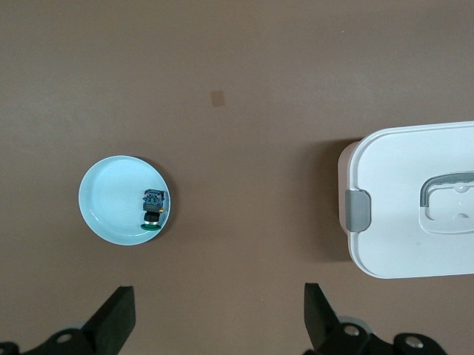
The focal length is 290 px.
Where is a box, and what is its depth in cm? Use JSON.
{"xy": [392, 192], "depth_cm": 42.6}
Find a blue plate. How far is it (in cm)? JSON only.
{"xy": [107, 204], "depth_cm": 58.6}
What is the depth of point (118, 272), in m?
0.62
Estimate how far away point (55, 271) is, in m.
0.62
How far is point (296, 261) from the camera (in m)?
0.61
